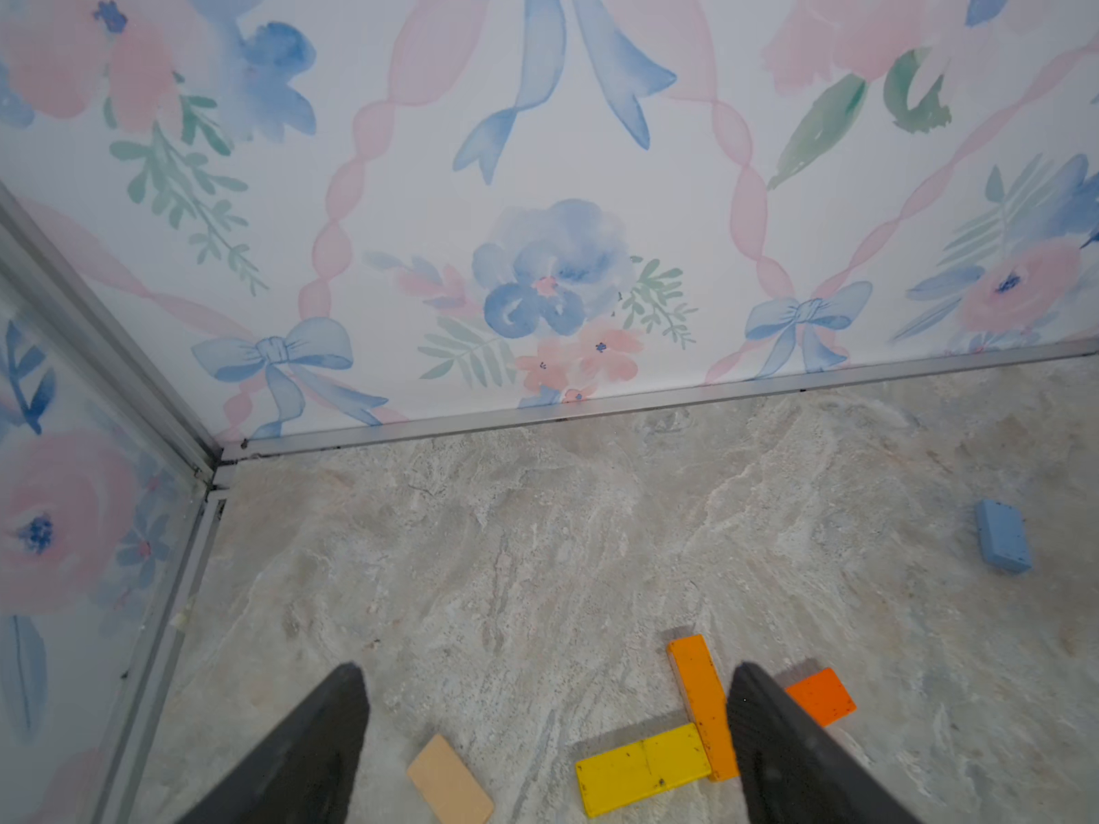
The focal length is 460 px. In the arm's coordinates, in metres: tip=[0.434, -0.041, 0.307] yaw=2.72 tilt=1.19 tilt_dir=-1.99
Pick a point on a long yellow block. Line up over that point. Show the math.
Long yellow block: pixel (621, 776)
Where the gripper would land: (553, 801)
Offset right in the picture ≈ 0.046 m
Offset up in the picture ≈ 0.011 m
Picture right, in the arm's axes = (cos(yaw), sin(yaw)) = (cos(2.72), sin(2.72)) = (-0.912, 0.409)
Picture up, in the arm's axes = (-sin(yaw), cos(yaw)) = (-0.409, -0.912)
Move = offset right · picture right + offset up · picture up = 0.046 · (-0.912, 0.409) + 0.011 · (-0.409, -0.912) = (-0.046, 0.009) m
Goal = tip + move = (0.434, -0.041) + (-0.046, 0.009) = (0.388, -0.032) m
Length of the move = √((-0.046)² + 0.009²) = 0.047 m
Already lined up (within 0.02 m)? 0.047 ≥ 0.02, so no
